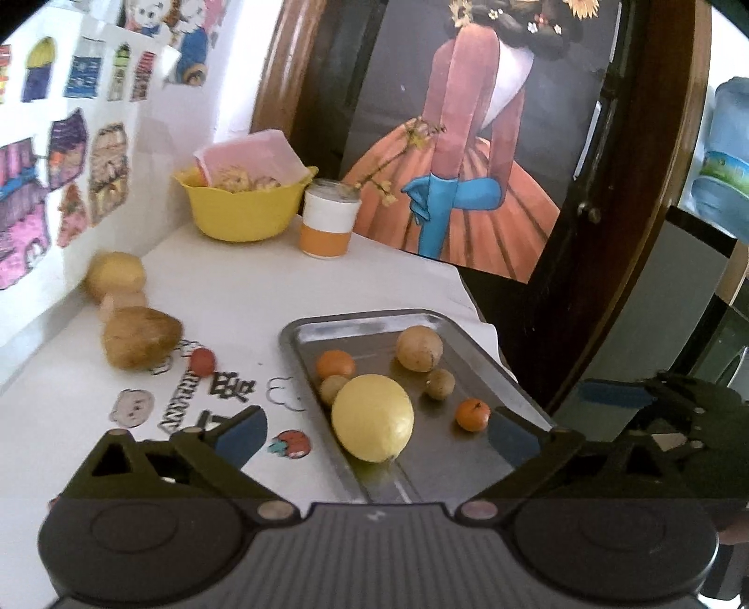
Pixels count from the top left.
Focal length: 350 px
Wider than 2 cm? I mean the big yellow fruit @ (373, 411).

yes

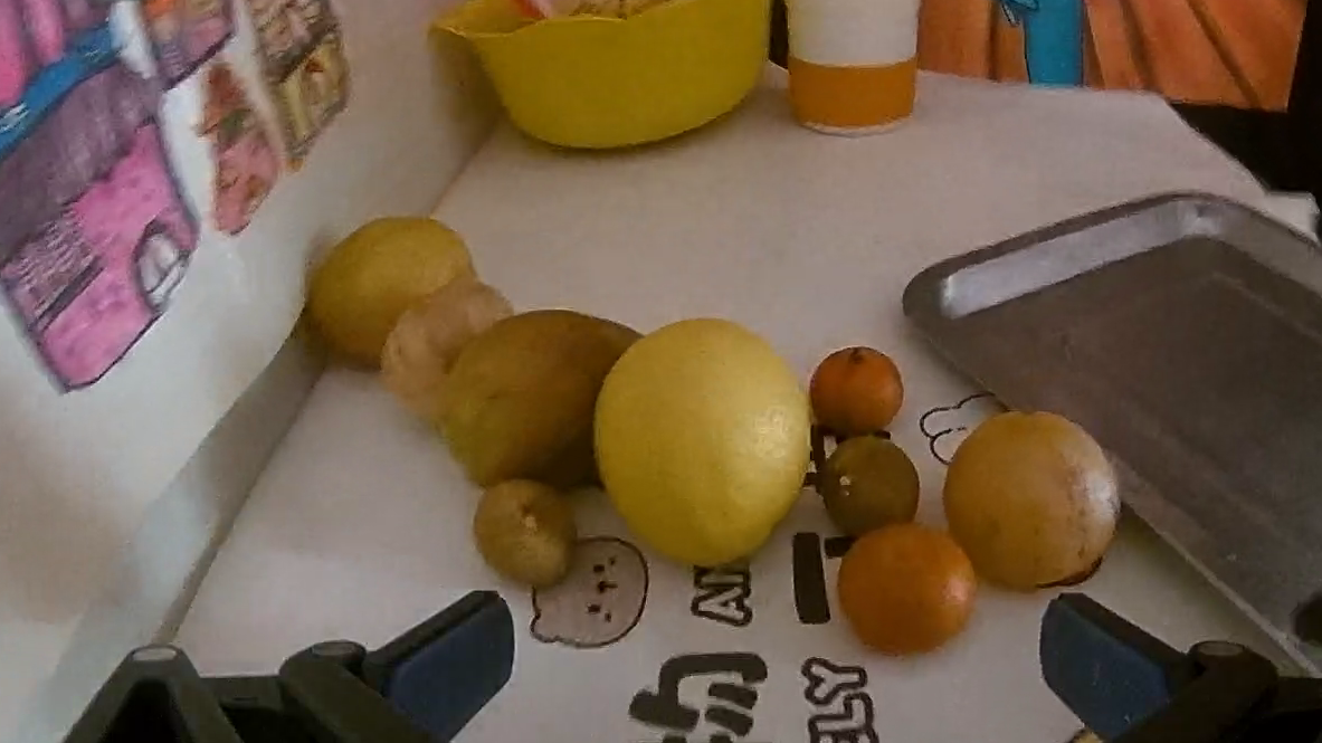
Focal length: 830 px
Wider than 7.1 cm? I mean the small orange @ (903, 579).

no

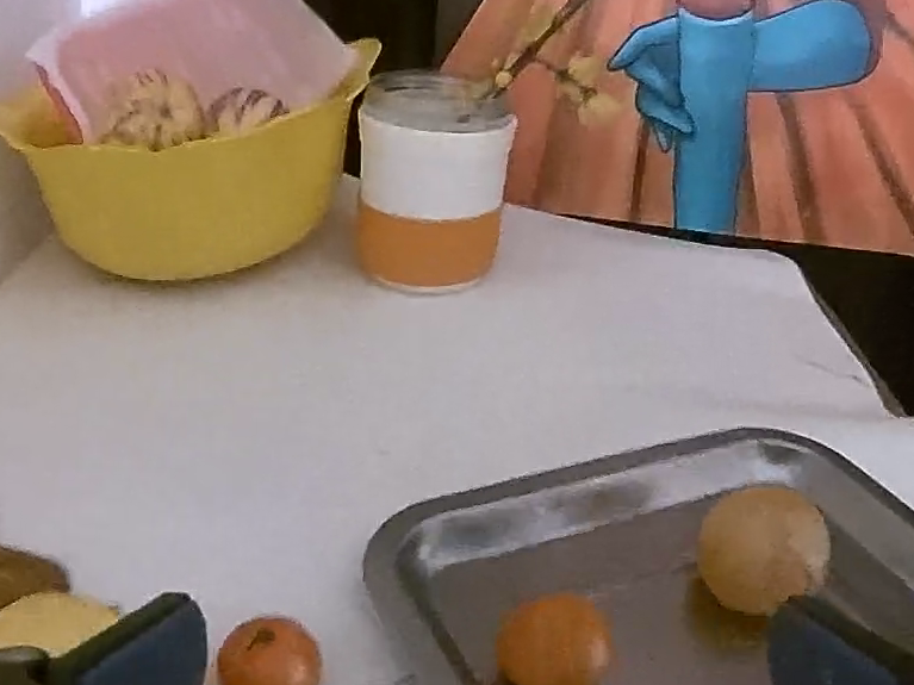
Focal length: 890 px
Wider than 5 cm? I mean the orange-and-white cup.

yes

